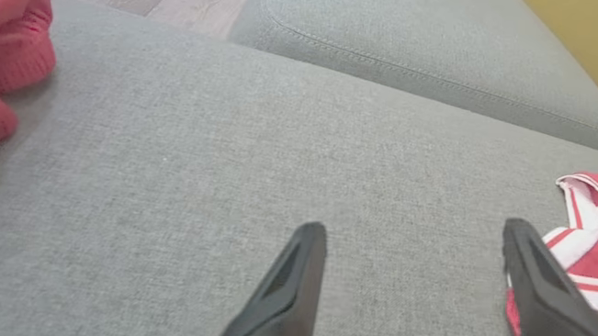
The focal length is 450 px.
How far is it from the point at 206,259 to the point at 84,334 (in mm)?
48

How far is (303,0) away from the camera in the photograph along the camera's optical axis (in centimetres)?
56.4

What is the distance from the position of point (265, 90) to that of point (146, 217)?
138 mm

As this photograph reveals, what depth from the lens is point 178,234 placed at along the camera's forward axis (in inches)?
7.90

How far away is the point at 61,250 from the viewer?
0.614 feet

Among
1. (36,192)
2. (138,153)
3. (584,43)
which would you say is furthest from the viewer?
(584,43)

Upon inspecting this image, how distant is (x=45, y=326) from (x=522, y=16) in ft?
2.739

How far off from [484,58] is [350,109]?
1.076 ft

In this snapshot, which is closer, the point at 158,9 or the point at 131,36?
the point at 131,36

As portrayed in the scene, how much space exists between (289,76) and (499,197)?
0.175 m

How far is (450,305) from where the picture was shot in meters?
0.191

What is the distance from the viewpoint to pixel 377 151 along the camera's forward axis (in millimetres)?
279

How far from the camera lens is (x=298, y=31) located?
52.6 centimetres

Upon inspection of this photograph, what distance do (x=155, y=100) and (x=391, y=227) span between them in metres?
0.150

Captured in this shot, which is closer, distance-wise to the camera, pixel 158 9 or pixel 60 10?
pixel 60 10

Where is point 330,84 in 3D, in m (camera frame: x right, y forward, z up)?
(0.025, 0.353, 0.064)

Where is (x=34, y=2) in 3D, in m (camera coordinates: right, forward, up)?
(-0.129, 0.261, 0.082)

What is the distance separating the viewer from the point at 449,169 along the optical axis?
11.05 inches

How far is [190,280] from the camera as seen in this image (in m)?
0.184

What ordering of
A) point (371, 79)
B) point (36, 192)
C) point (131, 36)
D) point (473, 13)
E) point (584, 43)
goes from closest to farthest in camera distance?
1. point (36, 192)
2. point (131, 36)
3. point (371, 79)
4. point (473, 13)
5. point (584, 43)

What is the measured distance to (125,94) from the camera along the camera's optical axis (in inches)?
10.89

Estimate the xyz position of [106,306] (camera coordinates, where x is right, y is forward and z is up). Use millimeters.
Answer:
(-65, 172, -48)

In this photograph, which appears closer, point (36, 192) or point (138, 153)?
point (36, 192)
